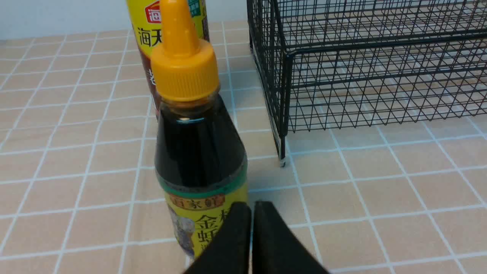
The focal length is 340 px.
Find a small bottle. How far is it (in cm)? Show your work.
Pixel: (200, 150)
Endpoints: (157, 133), (229, 116)
Apparent span = sqrt((229 - 157)^2 + (133 - 116)^2) = 74 px
Physical span ≈ 3.9 cm
Depth = focal length * physical span / apparent span = 340 * 3.9 / 74 = 17.9 cm
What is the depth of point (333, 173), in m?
0.317
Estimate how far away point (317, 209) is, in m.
0.287
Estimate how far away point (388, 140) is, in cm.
35.1
